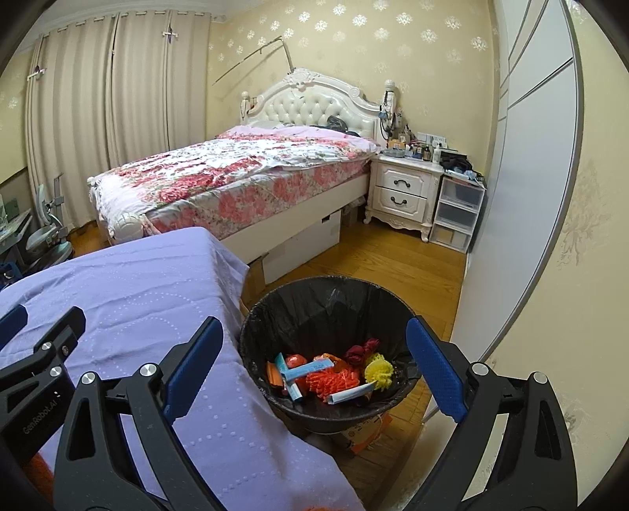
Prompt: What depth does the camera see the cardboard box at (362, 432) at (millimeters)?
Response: It's 422 millimeters away.

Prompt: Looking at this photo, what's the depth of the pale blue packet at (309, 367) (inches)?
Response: Looks like 13.9 inches.

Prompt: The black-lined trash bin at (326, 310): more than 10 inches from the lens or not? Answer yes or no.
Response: yes

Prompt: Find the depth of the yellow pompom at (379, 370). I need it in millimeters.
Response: Roughly 350 millimeters.

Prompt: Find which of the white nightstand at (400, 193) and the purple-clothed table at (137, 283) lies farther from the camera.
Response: I think the white nightstand.

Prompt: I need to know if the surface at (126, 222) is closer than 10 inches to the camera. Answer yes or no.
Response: no

